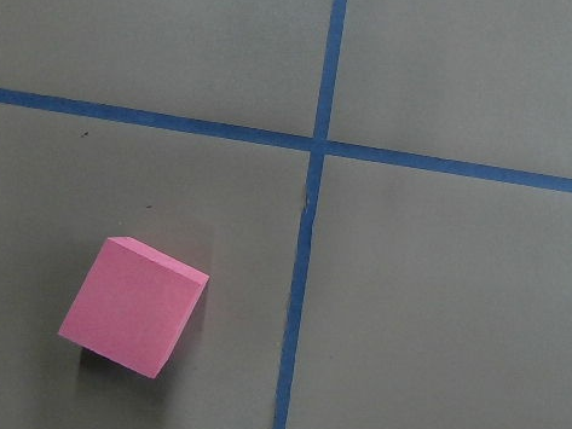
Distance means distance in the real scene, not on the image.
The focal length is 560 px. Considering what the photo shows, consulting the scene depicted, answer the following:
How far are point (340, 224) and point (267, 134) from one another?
0.080 meters

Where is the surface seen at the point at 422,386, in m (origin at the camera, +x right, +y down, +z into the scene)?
(0.097, 0.121, 0.389)

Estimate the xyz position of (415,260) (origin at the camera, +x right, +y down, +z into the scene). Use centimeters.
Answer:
(9.2, 3.3, 39.3)

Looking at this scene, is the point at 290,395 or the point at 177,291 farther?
the point at 290,395

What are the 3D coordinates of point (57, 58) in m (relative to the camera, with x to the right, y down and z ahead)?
(-0.154, -0.105, 0.386)

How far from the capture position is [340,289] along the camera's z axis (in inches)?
15.33

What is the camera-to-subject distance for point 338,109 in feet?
1.295

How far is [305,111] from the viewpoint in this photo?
393 mm

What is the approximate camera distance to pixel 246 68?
393 mm

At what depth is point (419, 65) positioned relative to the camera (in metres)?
0.399

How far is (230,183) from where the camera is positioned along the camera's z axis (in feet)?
1.275

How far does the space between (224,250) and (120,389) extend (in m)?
0.116

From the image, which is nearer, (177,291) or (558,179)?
(177,291)

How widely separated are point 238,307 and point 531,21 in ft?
0.972

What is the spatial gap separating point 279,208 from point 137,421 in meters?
0.173

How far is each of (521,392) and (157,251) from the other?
27.5 centimetres

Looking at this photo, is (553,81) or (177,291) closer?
(177,291)

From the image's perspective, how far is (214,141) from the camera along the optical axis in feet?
1.277

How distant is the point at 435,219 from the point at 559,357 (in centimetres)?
13.5

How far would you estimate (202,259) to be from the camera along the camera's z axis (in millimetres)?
385

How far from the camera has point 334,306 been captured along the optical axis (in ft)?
1.275
